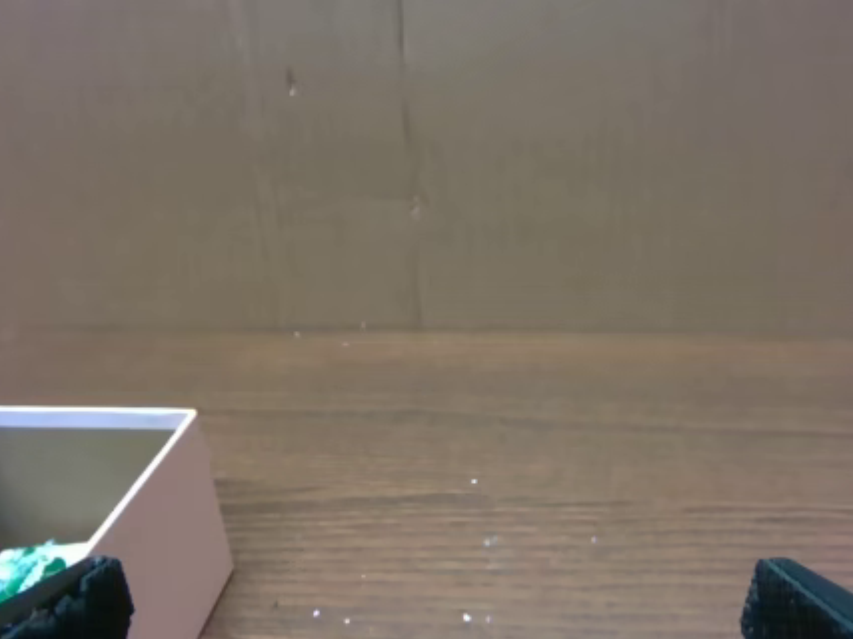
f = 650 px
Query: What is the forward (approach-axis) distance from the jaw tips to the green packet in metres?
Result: 0.176 meters.
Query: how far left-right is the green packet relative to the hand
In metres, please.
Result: Left 0.204 meters.
